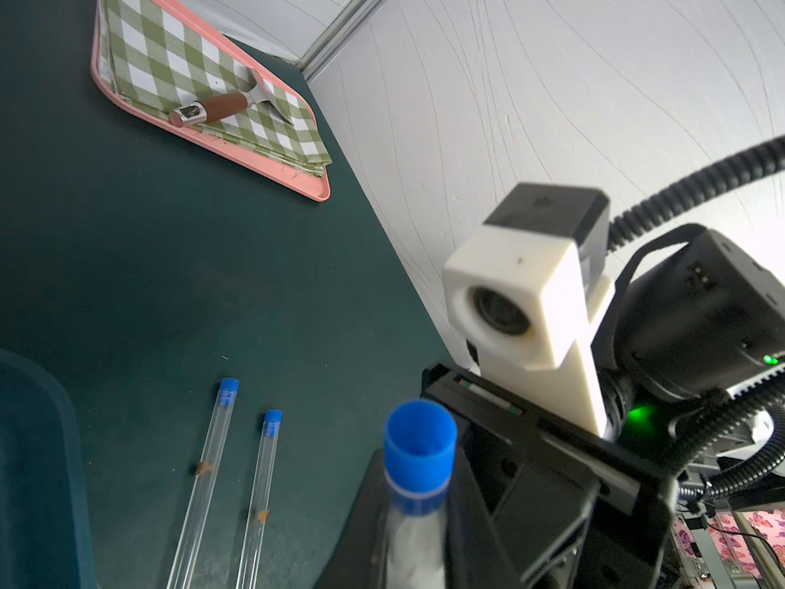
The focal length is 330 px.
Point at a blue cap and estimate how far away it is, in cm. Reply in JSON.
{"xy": [409, 475], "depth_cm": 6.5}
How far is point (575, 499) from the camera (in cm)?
10.0
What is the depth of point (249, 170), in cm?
44.6
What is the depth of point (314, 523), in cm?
32.5
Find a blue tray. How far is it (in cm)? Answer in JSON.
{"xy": [40, 483], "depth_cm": 17.6}
